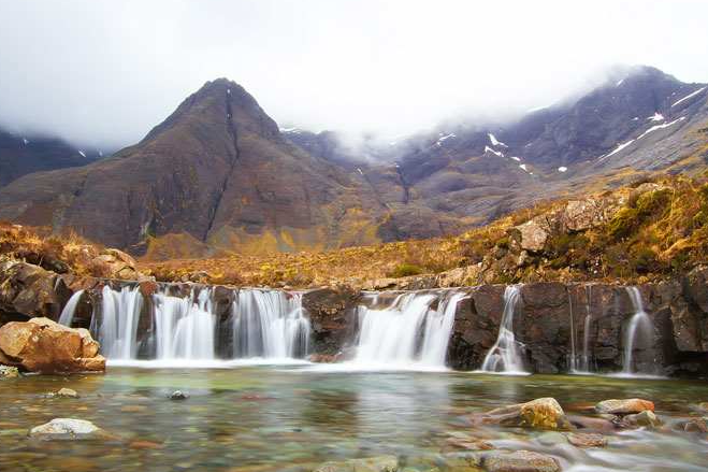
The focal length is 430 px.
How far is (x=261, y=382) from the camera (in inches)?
521

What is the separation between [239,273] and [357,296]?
1825 centimetres

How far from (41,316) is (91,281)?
2.50 meters

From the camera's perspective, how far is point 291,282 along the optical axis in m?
34.8

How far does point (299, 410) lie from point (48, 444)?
4.51m

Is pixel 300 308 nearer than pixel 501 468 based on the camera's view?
No

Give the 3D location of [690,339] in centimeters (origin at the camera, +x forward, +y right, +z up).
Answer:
(1302, 1027, -316)

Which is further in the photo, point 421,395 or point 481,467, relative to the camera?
point 421,395

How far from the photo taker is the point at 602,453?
5911 millimetres

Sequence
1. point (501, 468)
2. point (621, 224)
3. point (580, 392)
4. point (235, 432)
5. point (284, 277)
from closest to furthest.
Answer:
point (501, 468) → point (235, 432) → point (580, 392) → point (621, 224) → point (284, 277)

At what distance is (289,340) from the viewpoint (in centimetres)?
2130

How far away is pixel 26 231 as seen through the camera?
63.3 feet

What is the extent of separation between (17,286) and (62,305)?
1641 millimetres

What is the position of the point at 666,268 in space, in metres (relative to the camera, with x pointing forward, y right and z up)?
(15.15, 11.08, -1.16)

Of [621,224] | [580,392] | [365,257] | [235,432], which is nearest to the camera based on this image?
[235,432]

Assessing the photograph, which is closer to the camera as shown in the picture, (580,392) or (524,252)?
(580,392)

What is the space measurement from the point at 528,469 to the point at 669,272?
13.7m

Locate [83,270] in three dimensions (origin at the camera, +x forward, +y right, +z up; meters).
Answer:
(20.75, -13.18, -1.69)

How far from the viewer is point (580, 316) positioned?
15.2 meters

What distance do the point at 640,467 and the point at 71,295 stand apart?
61.7ft

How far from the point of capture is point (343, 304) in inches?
842

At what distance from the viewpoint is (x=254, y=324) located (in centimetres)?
2133

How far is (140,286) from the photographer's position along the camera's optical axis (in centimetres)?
1925
